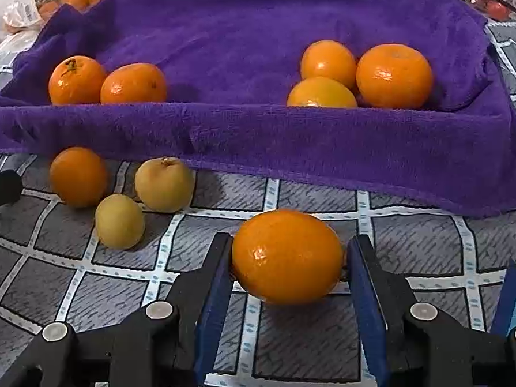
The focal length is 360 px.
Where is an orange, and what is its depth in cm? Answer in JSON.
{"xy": [288, 257], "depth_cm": 10.1}
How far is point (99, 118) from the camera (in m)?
0.166
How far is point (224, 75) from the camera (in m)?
0.233
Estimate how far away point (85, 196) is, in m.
0.157
